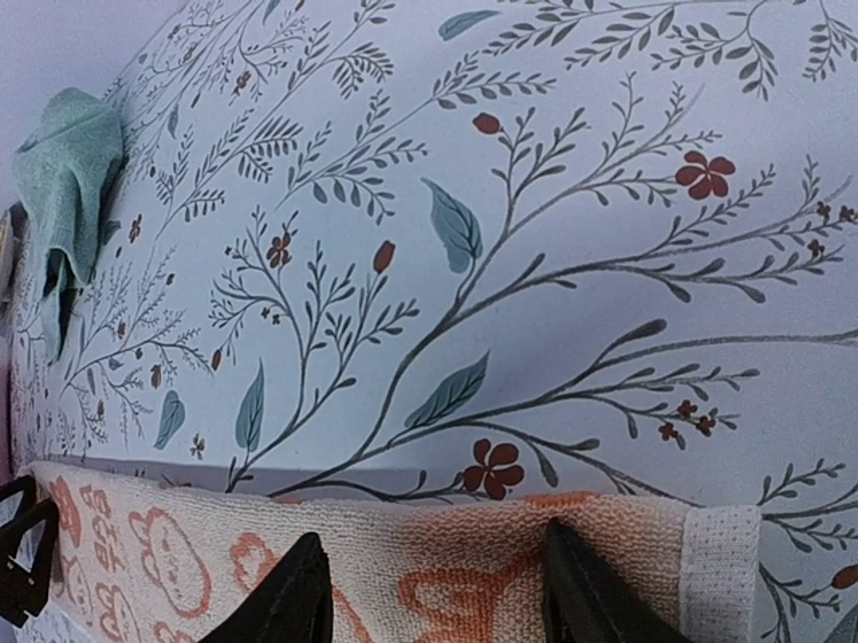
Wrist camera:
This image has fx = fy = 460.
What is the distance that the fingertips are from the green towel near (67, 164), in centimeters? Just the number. 32.6
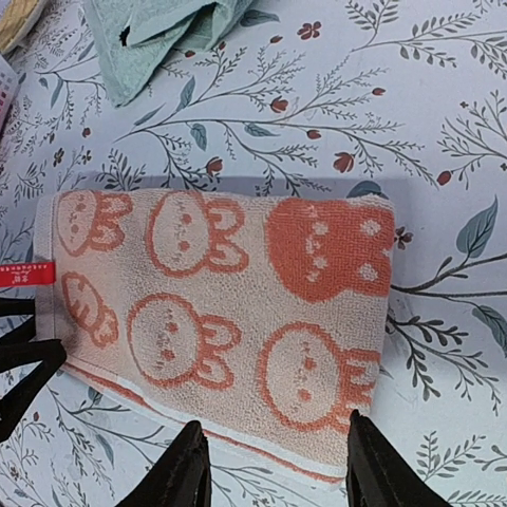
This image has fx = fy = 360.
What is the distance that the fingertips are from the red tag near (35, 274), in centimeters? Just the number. 20.7
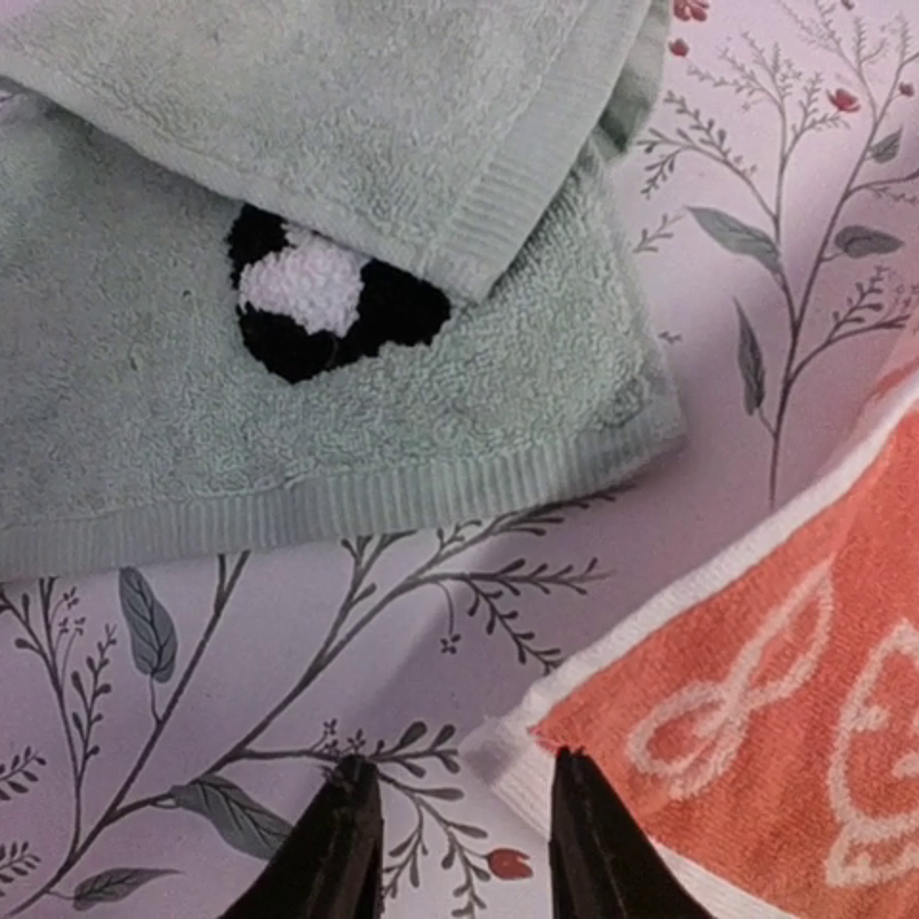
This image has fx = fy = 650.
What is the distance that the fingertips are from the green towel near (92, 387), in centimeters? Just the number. 13.3
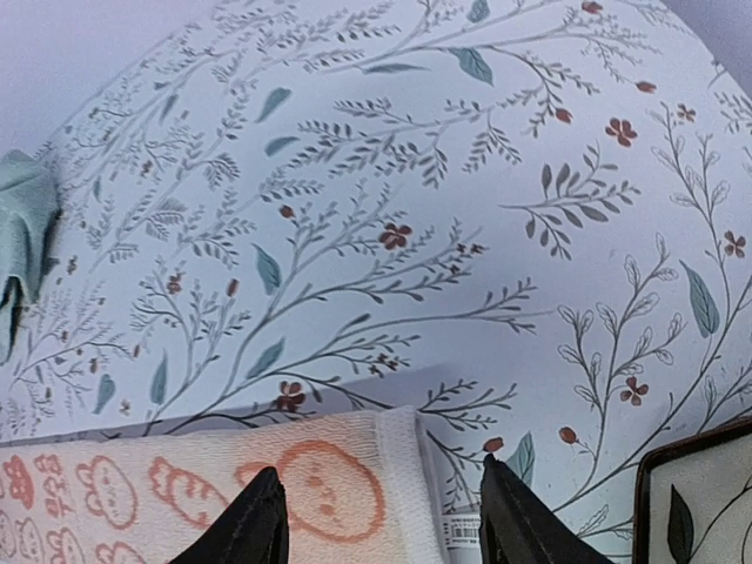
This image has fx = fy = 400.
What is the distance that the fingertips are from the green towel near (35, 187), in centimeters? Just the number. 41.2
